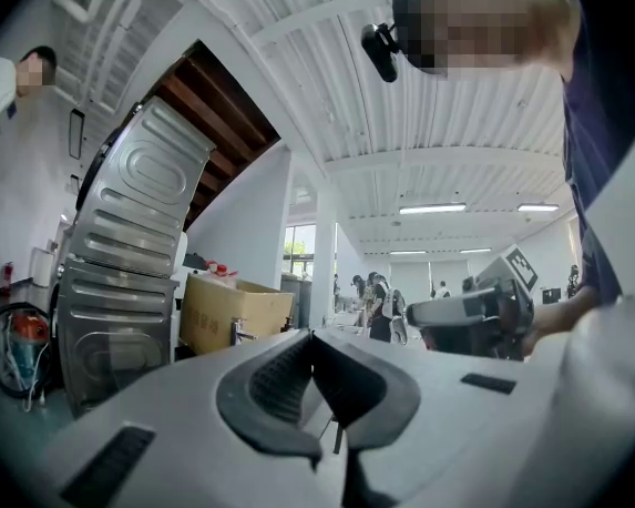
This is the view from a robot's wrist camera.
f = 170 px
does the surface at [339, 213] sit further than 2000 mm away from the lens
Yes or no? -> Yes
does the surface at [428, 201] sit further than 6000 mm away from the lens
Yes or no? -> No
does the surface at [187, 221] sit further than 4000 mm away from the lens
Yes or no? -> No
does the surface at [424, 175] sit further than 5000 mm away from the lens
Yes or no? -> No
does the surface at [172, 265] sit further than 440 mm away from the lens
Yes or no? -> Yes
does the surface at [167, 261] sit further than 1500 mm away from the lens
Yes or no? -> No
